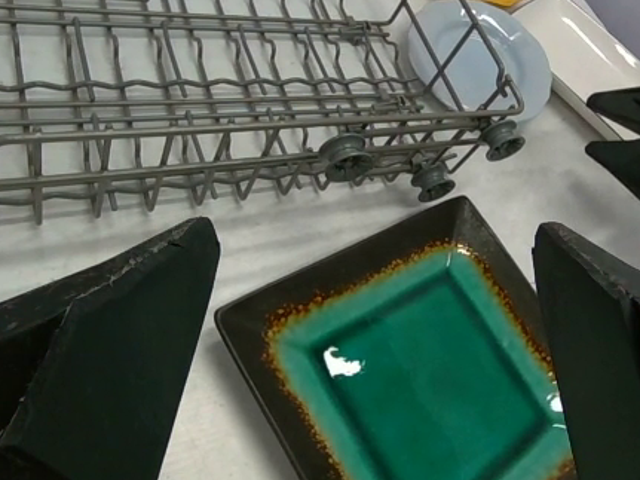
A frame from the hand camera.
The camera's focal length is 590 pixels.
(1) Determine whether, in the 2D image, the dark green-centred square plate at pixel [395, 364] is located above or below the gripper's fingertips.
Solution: below
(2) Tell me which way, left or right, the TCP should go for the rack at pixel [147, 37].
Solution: left
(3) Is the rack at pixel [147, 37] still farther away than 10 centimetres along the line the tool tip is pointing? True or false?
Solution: true
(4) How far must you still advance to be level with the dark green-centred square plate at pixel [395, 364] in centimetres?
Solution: 5.1 centimetres
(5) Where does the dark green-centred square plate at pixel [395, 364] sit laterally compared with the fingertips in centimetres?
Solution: right by 0.7 centimetres
